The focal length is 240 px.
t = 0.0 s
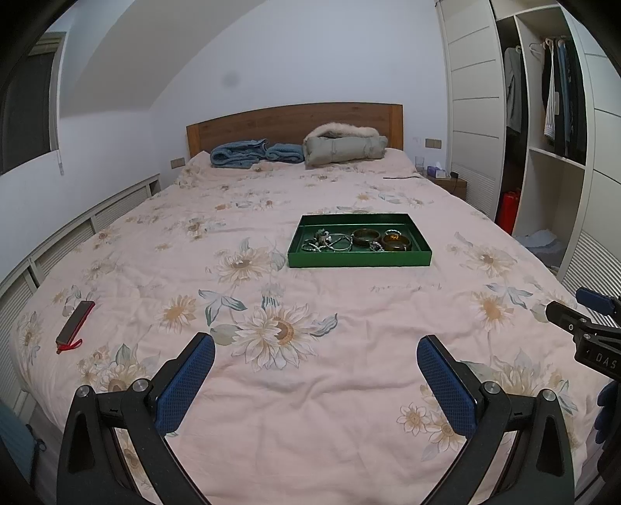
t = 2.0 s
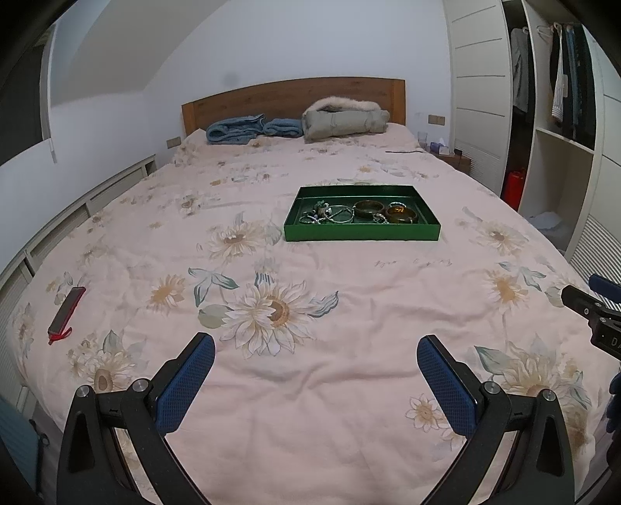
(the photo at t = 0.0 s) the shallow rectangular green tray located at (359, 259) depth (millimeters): 467
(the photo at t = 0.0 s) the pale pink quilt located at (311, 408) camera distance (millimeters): 239
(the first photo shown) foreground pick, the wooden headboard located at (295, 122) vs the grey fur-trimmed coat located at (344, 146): grey fur-trimmed coat
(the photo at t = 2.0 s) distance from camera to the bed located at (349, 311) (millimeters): 300
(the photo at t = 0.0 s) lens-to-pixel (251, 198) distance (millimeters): 956
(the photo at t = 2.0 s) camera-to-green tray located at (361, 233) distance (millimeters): 425
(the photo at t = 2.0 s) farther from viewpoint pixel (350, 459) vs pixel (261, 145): pixel (261, 145)
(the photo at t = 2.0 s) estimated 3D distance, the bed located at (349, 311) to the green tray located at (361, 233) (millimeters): 174
